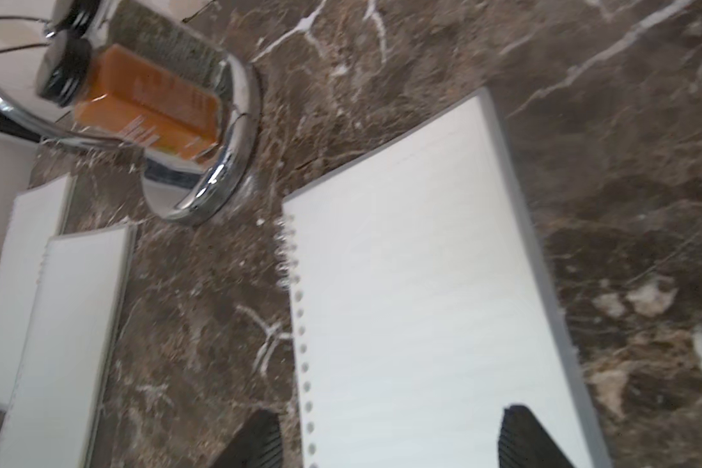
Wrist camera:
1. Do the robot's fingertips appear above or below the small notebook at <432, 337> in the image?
below
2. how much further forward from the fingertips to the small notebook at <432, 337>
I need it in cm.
9.3 cm
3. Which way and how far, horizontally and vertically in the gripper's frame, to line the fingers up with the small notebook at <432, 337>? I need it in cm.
right by 2.0 cm, down by 6.7 cm
